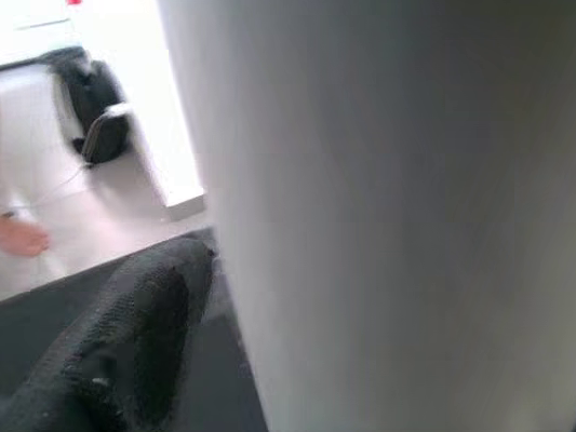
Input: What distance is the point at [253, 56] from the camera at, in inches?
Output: Around 1.6 inches
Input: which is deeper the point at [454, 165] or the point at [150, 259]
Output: The point at [150, 259]
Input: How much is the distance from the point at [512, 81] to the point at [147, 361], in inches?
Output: Around 2.4 inches
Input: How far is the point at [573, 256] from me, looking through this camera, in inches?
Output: Around 1.8 inches
